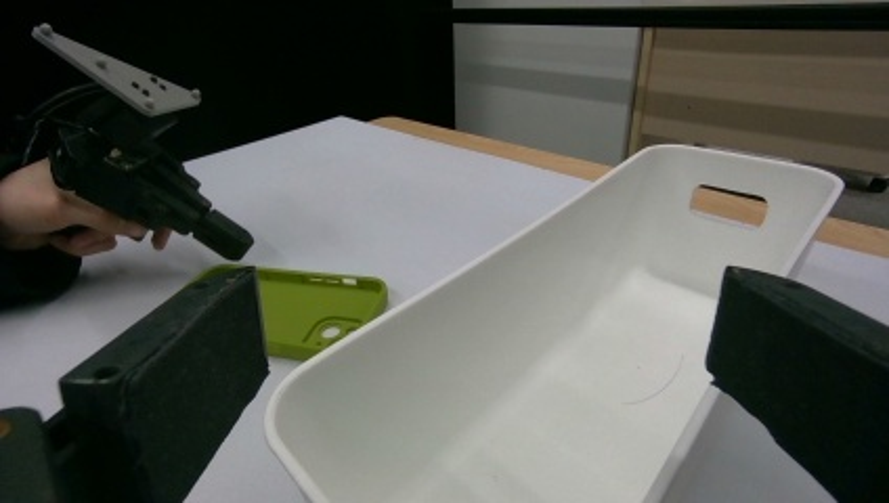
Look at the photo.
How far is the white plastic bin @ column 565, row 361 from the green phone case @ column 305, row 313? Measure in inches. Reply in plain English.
The segment joining the white plastic bin @ column 565, row 361 and the green phone case @ column 305, row 313 has a length of 6.8 in.
